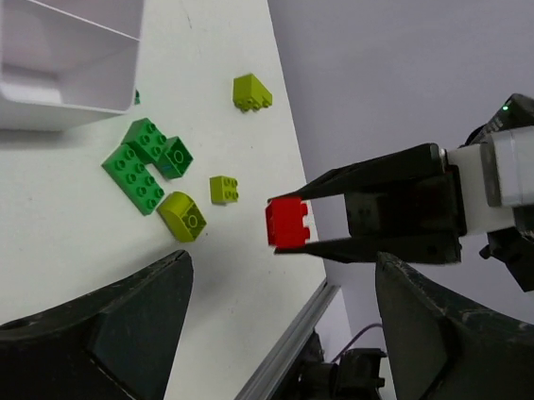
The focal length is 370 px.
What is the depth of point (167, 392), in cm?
36.5
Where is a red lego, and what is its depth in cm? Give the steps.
Location: (286, 230)
Edges: (285, 197), (289, 247)
Size in pixels = √((289 - 285)² + (247 - 197)²) = 50 px
Real size ≈ 3.3 cm
Distance = focal length · real size / size in pixels = 370 · 3.3 / 50 = 24.4 cm
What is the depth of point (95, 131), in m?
0.325
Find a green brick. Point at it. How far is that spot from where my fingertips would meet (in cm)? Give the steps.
Where the fingertips would meet: pixel (282, 259), depth ≈ 14.9 cm
Green brick: pixel (125, 167), depth ≈ 33.5 cm
Ahead = object depth - fingertip depth = 33.5 - 14.9 = 18.6 cm
Right of the fingertips ≈ -14.9 cm
Down from the fingertips ≈ -6.2 cm
Straight-line distance = √(ahead² + right² + down²) = √(18.6² + (-14.9)² + (-6.2)²) = 24.6 cm
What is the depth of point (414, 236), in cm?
25.0
